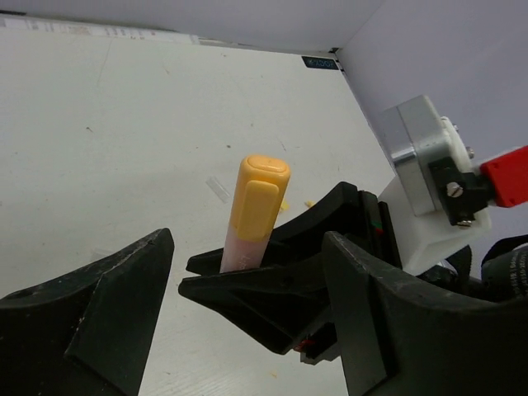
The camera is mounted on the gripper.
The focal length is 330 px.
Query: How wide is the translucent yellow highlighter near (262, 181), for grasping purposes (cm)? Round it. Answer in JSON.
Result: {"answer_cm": 2}
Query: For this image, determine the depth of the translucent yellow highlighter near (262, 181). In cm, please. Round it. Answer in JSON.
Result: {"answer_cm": 15}
